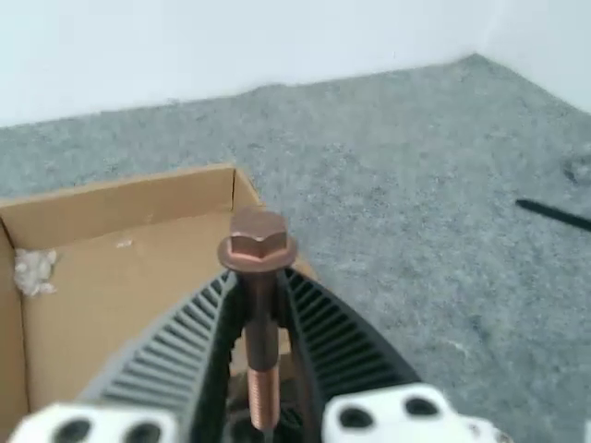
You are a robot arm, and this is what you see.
Operator: By how much does the camera's distance to pixel x=301, y=33 exceed its distance to the copper bolt near x=258, y=248, in centimeters?
Robot: 43.2
Operator: Calculate the distance from the copper bolt near x=258, y=248 to pixel x=90, y=423. Give it in centimeters.
Robot: 5.3
Operator: Please tell me the depth of pixel x=193, y=376 as seen from the camera. Give it in centimeters.
Robot: 8.2
Operator: Depth of pixel x=339, y=309 from the viewer, in centimeters?
Robot: 10.2
Operator: Estimate how far from the lens pixel x=90, y=423 is. Give it in centimeters.
Robot: 6.9
Operator: distance from camera to pixel x=208, y=395, in centimeters?
Robot: 8.2
Operator: Depth check: is pixel x=281, y=295 in front of pixel x=349, y=343 from the camera's point of view? Return a boolean.
Robot: false
